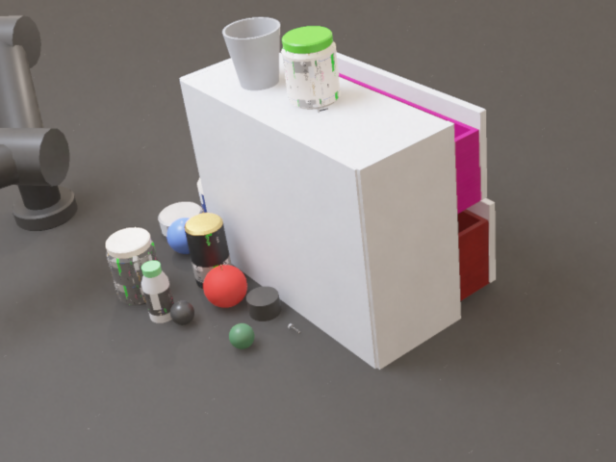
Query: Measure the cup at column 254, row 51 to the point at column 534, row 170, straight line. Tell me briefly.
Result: ~0.68 m
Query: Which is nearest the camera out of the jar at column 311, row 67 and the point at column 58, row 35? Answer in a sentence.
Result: The jar at column 311, row 67 is in front.
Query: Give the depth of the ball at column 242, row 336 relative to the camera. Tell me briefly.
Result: Maybe 1.43 m.
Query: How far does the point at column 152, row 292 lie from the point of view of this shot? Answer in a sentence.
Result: Its depth is about 1.50 m.
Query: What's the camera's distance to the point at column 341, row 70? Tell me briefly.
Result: Maybe 1.56 m.
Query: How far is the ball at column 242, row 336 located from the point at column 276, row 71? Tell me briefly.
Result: Looks like 0.41 m.
